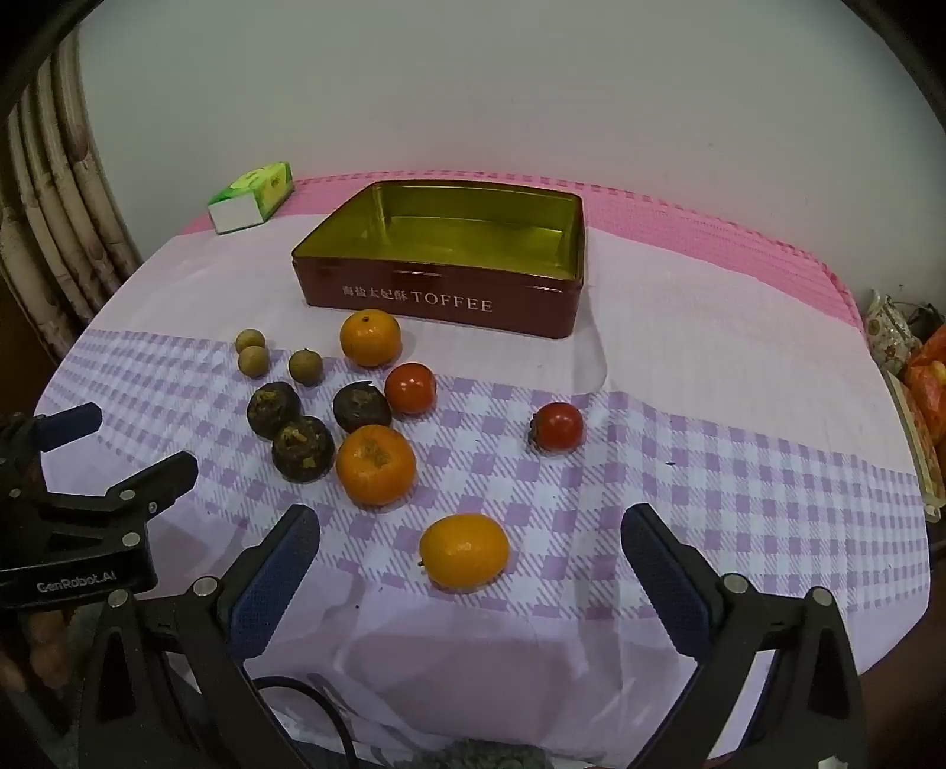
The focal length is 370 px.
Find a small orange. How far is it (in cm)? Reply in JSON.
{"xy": [376, 465], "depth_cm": 17.1}
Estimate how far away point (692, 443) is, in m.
0.206
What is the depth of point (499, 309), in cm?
25.2
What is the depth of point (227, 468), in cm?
20.0
